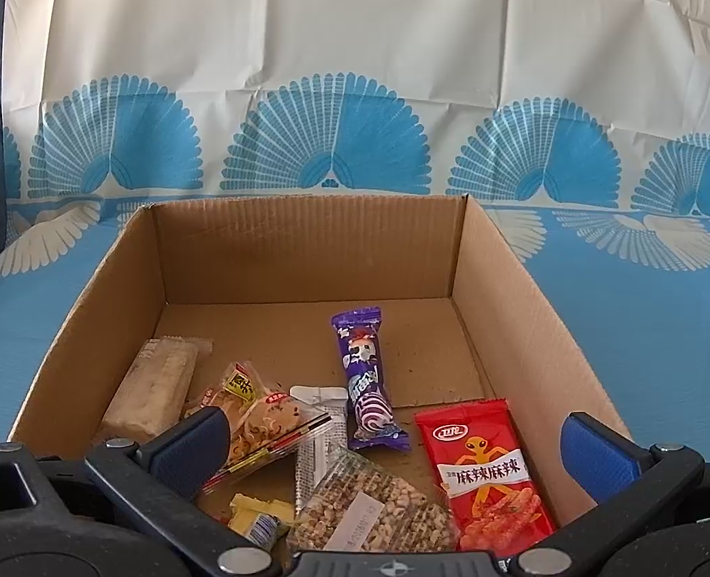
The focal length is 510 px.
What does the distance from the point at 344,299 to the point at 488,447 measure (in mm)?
205

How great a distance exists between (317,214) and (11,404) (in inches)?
12.59

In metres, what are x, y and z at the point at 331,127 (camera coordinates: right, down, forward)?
(-0.032, -0.206, 0.633)

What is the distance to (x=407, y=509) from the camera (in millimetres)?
244

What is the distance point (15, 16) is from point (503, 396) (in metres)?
0.78

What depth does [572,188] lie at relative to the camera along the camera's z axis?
682mm

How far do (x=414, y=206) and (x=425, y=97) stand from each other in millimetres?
286

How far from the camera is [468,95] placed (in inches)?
24.89

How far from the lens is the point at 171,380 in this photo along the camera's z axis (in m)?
0.32

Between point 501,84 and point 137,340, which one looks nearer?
point 137,340

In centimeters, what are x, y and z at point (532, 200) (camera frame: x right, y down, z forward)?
(25.1, -12.6, 68.6)

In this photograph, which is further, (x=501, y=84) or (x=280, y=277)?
(x=501, y=84)

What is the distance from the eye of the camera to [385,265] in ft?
1.45

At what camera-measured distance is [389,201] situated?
410 millimetres

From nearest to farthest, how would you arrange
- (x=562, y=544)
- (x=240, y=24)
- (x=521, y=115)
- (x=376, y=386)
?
(x=562, y=544)
(x=376, y=386)
(x=240, y=24)
(x=521, y=115)

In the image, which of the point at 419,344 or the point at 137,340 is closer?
the point at 137,340

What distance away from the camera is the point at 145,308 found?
39.4 centimetres

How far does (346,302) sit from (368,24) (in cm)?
37.7

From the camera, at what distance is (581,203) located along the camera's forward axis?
691mm

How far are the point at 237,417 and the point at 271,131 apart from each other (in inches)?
16.95

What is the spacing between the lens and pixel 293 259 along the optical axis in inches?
17.10

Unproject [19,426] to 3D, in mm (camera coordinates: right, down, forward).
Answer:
(-146, 58, 179)

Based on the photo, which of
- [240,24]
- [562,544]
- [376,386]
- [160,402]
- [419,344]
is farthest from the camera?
[240,24]
